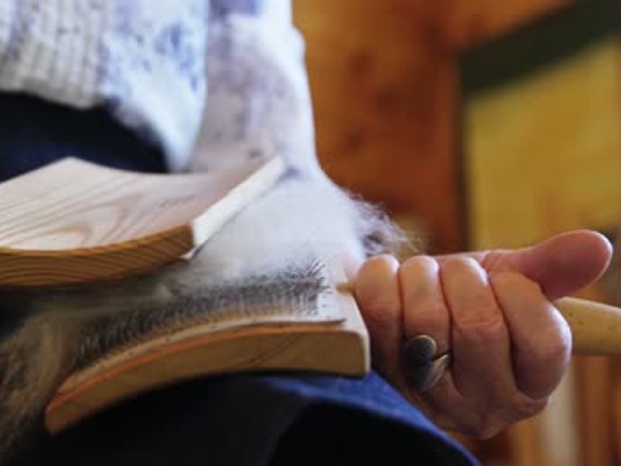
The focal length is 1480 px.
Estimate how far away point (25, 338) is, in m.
0.715
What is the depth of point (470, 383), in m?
0.704
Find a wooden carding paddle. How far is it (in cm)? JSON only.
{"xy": [78, 225], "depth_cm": 72.8}
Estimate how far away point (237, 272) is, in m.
0.701
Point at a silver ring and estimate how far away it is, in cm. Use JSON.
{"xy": [424, 362], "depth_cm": 68.3}
